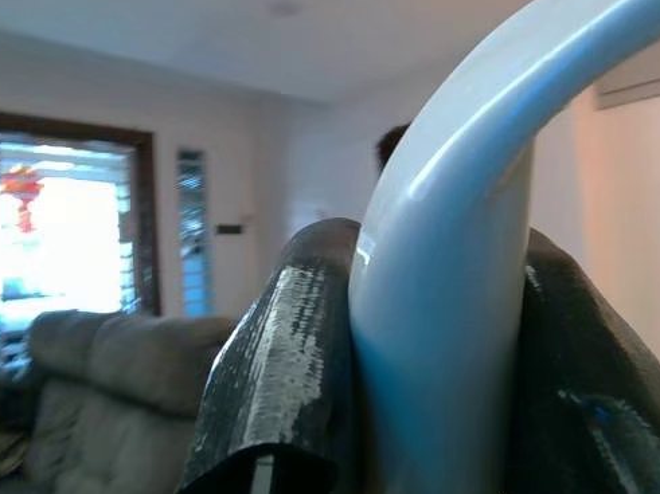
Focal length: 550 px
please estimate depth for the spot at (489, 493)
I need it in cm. 7 cm.
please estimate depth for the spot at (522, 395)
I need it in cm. 6 cm.
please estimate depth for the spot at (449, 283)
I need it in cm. 6 cm.
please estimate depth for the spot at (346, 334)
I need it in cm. 6 cm.
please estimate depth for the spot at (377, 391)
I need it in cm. 6 cm.
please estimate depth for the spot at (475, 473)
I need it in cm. 7 cm.
